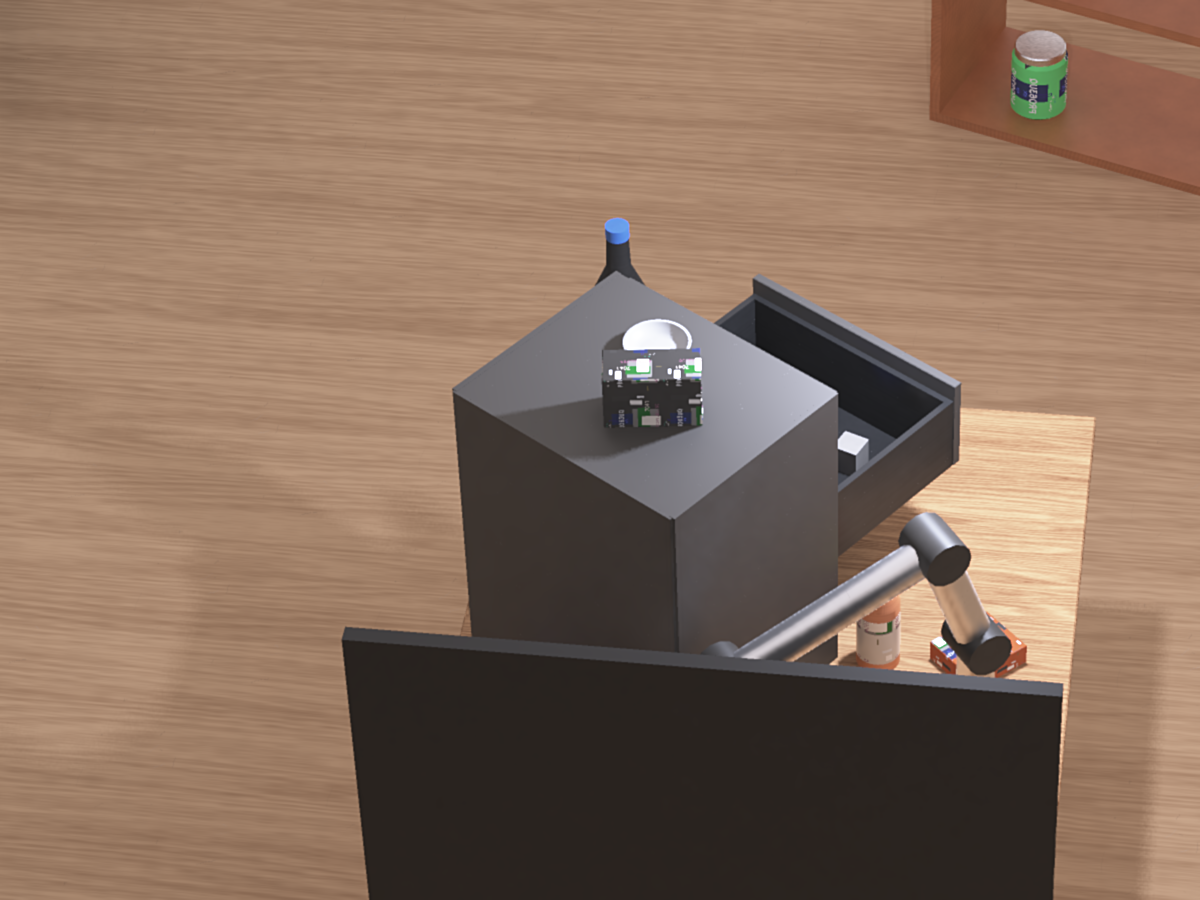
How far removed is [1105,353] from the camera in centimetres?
657.1

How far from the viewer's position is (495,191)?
692.5cm

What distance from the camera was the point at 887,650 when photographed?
5180 mm

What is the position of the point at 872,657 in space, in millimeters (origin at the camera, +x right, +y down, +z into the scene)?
(327, 249, 5187)

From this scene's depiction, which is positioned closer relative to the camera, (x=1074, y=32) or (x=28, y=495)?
(x=28, y=495)

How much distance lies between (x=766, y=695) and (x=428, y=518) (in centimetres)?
185.5

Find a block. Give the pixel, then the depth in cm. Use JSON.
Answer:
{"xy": [852, 453], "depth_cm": 522.5}

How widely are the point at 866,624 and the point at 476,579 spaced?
0.47 m

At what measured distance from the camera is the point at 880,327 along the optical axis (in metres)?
6.64

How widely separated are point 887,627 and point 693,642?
1.025ft

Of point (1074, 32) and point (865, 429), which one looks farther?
point (1074, 32)

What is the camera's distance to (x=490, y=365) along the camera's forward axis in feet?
16.43

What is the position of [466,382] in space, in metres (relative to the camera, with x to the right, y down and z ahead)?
(-0.154, -0.078, 4.986)

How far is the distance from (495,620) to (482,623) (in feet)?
0.10

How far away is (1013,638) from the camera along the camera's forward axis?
519.9 centimetres

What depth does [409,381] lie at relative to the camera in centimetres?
658.2

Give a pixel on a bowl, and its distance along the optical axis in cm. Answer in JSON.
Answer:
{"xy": [657, 336], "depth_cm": 503.0}

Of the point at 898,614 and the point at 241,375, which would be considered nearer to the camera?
the point at 898,614

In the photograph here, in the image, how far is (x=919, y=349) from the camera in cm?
659.4
